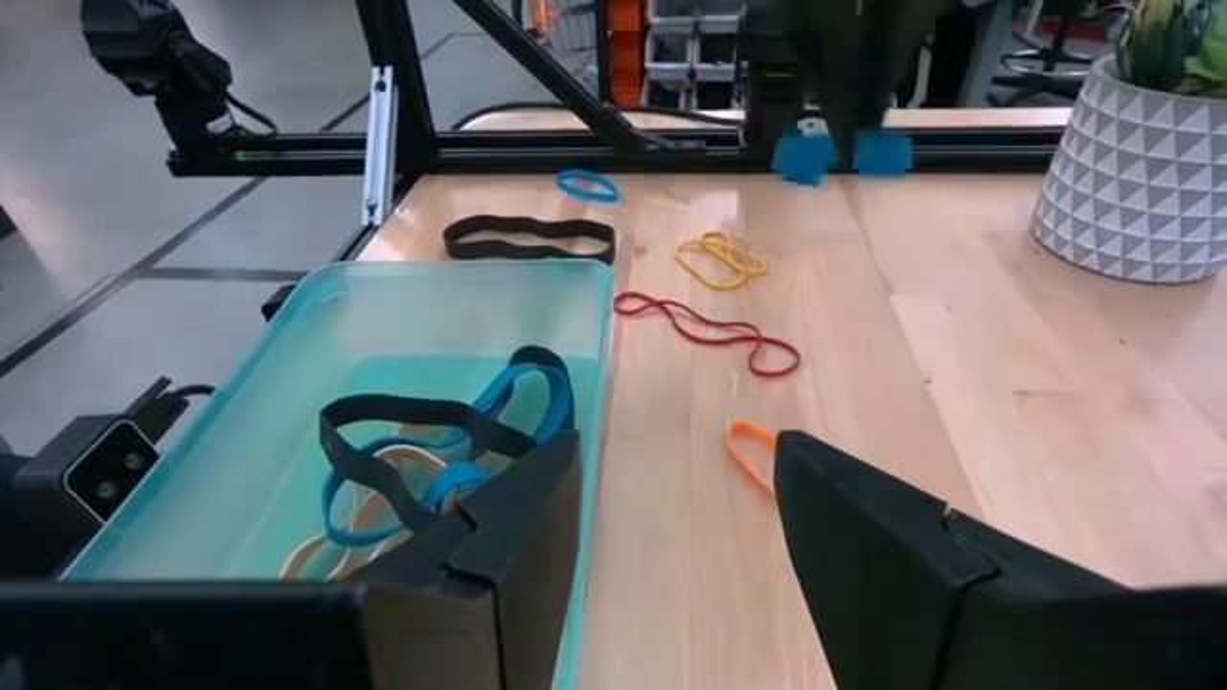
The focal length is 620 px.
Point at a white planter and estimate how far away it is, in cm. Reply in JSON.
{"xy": [1132, 209], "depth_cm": 41.5}
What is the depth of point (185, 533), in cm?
27.7
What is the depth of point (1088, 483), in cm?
30.8
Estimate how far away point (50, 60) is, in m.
4.168
